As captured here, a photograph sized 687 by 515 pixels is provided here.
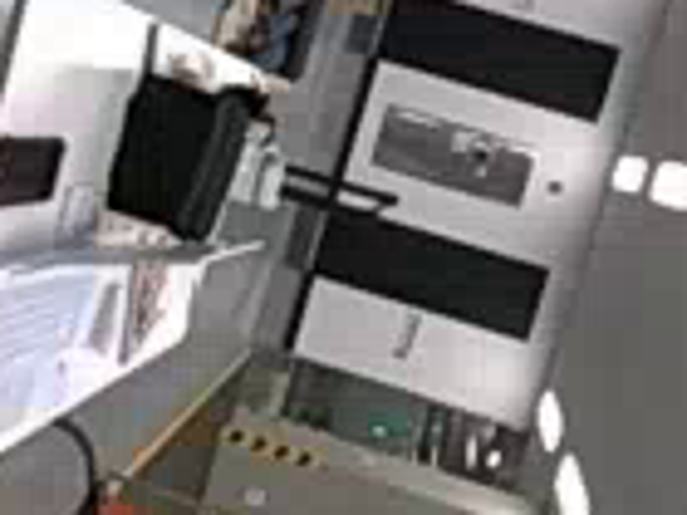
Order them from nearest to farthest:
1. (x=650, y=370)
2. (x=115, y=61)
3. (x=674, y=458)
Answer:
(x=115, y=61)
(x=674, y=458)
(x=650, y=370)

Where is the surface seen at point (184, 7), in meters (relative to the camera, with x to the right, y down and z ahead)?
(-0.600, -0.946, 3.961)

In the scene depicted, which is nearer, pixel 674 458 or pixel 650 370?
pixel 674 458

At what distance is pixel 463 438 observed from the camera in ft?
31.134

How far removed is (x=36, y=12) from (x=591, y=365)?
7221 millimetres

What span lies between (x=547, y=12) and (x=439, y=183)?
1.741 m

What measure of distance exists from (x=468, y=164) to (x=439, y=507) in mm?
2969

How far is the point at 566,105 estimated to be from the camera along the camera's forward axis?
9.102 m

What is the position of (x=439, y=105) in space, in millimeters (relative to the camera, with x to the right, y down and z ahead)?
(824, -1322, 9127)

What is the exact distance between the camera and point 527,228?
363.18 inches

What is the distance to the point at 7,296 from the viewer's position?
1223 mm

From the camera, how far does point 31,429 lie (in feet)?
4.748

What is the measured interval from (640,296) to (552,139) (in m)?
2.482

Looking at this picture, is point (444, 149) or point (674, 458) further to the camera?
point (444, 149)

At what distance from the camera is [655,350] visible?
6.289m

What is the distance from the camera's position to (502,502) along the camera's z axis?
323.72 inches

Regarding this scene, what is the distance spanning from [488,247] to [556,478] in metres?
2.242

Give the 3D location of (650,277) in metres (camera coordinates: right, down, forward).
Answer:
(1.980, 0.121, 6.865)

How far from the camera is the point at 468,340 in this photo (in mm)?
9373

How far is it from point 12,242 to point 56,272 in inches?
2.83

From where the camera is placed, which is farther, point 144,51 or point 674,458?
point 674,458

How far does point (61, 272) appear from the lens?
126.8 cm

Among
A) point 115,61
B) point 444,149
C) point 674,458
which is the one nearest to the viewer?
point 115,61
